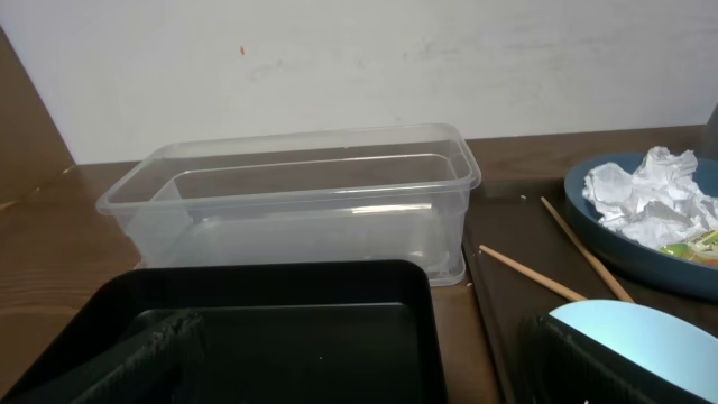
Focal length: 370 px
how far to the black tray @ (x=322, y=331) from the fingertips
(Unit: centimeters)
21.2
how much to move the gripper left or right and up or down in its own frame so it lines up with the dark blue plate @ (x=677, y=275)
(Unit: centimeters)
right by 24.4, down by 10.1
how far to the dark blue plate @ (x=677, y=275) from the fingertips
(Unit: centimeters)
30.6
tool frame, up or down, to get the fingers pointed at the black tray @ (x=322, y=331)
down
